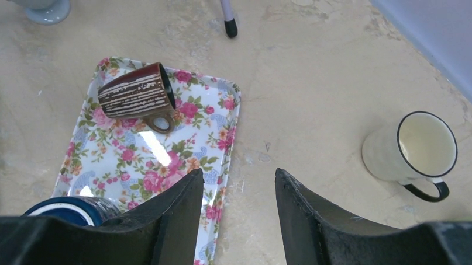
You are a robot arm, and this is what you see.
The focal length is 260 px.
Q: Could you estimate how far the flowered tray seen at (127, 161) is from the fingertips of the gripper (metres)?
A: Approx. 0.251 m
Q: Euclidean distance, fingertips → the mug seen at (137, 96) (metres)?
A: Approx. 0.222 m
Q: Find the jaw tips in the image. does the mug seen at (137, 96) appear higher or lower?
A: Higher
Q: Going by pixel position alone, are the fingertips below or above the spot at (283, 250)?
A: Above
